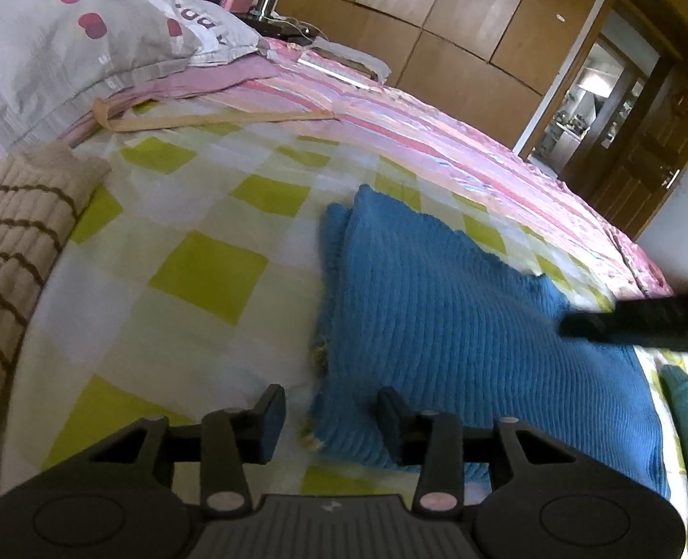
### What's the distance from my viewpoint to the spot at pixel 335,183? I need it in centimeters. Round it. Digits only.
34

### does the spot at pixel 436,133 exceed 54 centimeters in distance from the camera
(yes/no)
Yes.

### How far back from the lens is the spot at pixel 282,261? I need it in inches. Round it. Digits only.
9

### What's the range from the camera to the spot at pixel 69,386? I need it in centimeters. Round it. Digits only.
12

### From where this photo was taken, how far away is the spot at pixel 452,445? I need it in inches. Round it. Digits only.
3

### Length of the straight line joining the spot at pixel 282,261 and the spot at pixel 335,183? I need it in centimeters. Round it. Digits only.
14

